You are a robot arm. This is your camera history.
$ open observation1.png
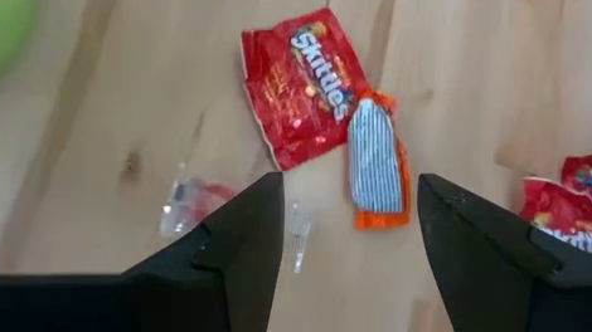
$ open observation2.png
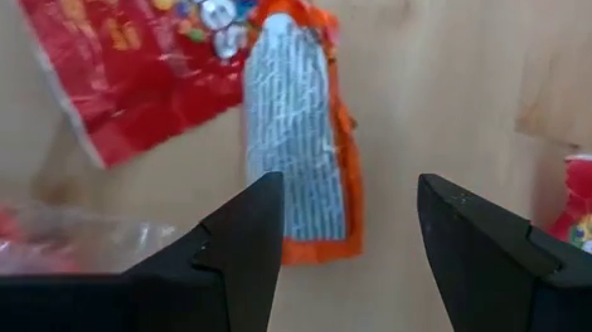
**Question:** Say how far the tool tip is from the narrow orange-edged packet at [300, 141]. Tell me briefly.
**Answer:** Something like 2.0cm.

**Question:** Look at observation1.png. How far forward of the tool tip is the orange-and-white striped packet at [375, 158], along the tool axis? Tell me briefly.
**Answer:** Estimated 11.2cm.

